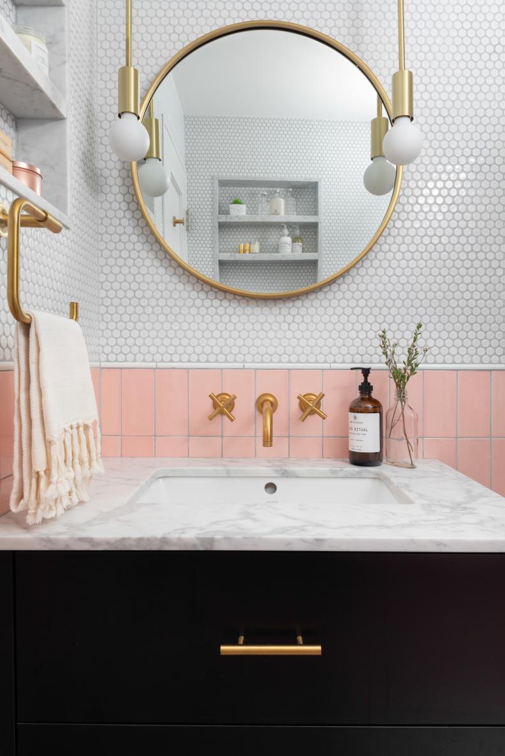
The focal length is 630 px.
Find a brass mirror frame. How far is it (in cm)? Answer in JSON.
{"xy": [306, 34], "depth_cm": 144.9}
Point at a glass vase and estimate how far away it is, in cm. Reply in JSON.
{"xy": [401, 432], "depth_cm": 137.4}
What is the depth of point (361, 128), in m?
1.451
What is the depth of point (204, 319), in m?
1.484
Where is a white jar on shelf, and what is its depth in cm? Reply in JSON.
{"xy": [34, 44], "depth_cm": 115.3}
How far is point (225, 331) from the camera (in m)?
1.487
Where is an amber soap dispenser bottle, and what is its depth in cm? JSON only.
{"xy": [365, 425], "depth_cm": 133.4}
